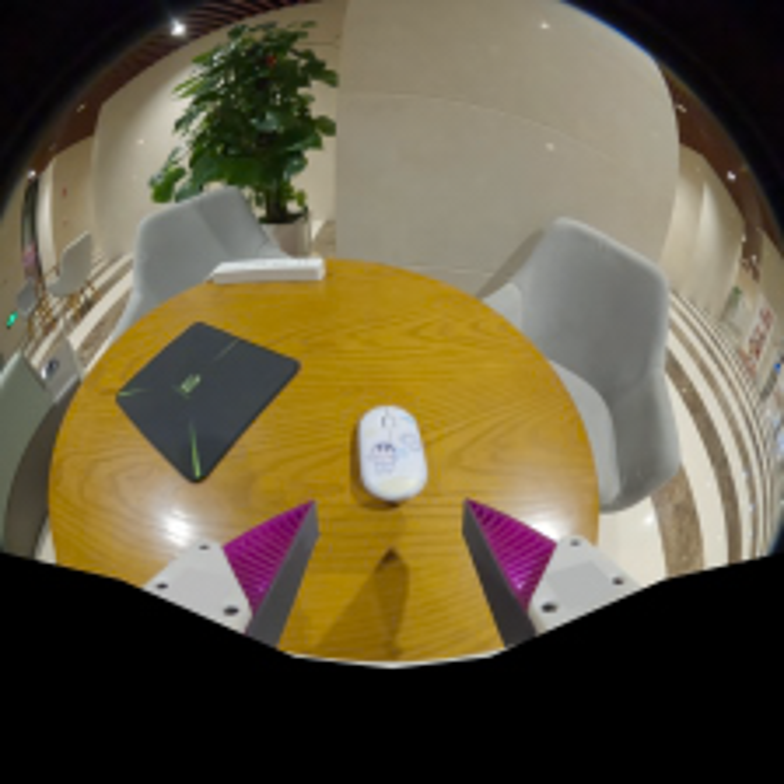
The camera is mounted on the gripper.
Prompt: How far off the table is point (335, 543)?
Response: 0.0cm

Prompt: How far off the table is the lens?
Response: 26.2cm

